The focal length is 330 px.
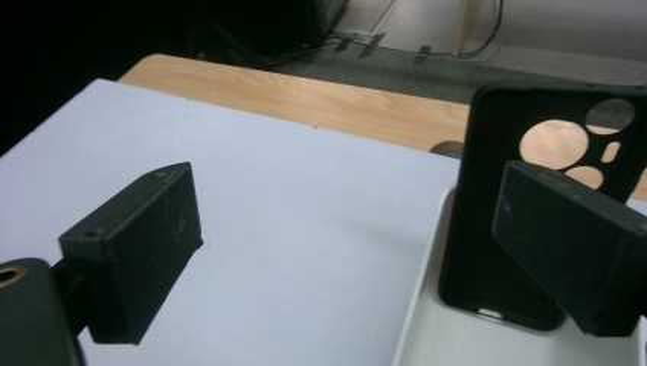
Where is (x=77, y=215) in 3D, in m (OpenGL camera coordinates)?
(-0.275, -0.037, -0.368)

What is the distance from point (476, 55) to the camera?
144.2cm

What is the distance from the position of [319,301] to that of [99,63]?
4.243 feet

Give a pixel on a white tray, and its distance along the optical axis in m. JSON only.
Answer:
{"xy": [426, 321], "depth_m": 0.241}

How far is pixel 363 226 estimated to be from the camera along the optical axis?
301 millimetres

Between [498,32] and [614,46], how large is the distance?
437 millimetres

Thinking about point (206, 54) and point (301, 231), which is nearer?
point (301, 231)

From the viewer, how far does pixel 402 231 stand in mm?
292

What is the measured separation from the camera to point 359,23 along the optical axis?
173.8 centimetres

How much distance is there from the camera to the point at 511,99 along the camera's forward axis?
0.158 metres

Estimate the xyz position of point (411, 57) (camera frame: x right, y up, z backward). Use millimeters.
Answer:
(402, 572, -1507)

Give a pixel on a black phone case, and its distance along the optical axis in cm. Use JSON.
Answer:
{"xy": [478, 202], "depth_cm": 19.3}

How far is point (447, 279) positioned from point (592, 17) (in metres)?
1.840

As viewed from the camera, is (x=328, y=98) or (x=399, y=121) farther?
(x=328, y=98)

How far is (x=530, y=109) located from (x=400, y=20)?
1.753 m

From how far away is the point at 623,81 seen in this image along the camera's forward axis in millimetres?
1226

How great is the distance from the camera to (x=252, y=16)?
4.637ft

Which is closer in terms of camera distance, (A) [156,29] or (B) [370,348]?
(B) [370,348]

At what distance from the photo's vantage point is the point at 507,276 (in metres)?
0.214
